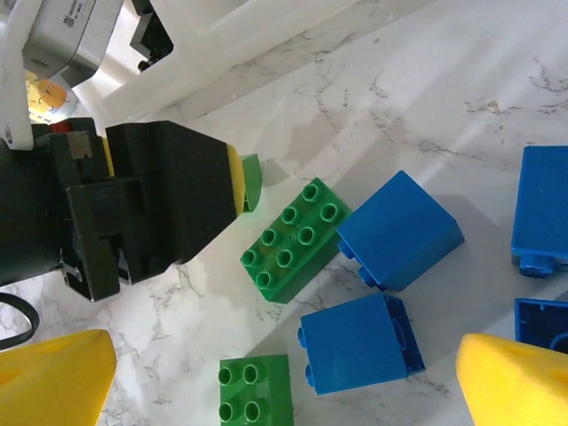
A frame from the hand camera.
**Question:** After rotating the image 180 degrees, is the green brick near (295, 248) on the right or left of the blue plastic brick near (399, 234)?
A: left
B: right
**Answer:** B

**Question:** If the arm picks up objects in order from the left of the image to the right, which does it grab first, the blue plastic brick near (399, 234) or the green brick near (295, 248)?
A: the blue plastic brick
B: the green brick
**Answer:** B

